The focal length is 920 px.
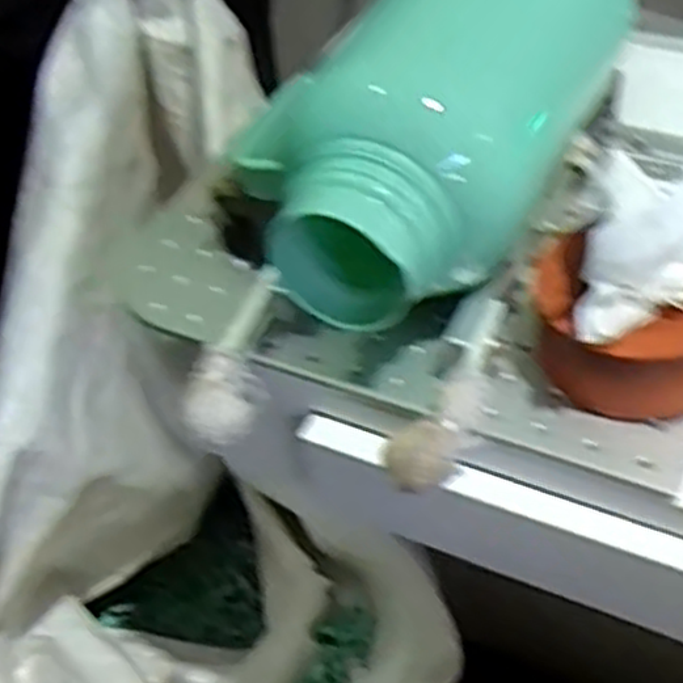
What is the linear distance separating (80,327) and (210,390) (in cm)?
36.9

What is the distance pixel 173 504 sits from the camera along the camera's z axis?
38.01 inches

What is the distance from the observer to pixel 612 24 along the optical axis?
0.513 meters

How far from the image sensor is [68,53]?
0.867 metres

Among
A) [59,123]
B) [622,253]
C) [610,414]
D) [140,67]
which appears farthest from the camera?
[140,67]

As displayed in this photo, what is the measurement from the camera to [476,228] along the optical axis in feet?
1.460

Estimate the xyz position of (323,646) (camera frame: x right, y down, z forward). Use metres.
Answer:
(-0.018, 0.305, 0.906)

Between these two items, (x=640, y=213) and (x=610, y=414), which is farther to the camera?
(x=610, y=414)

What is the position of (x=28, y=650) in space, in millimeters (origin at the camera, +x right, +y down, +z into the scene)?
(-293, 289, 846)

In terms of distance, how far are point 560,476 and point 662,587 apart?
0.073 metres

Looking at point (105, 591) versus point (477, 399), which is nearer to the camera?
point (477, 399)

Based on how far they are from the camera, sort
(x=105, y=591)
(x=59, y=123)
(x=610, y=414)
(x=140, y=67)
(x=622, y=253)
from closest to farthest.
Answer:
(x=622, y=253), (x=610, y=414), (x=59, y=123), (x=140, y=67), (x=105, y=591)

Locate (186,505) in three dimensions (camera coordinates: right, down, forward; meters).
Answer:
(-0.169, 0.180, 1.002)

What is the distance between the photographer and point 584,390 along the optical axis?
0.444 m

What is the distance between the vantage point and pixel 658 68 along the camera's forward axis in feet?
2.137

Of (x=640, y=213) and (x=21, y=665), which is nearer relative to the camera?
(x=640, y=213)

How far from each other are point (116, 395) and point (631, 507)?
55.4 cm

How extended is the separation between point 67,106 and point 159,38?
5.46 inches

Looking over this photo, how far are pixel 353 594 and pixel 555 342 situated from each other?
562 mm

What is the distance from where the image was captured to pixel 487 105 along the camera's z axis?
0.460 meters

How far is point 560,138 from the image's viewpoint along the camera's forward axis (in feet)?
1.610

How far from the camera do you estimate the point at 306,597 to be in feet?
3.034

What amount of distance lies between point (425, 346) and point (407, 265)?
0.084 metres
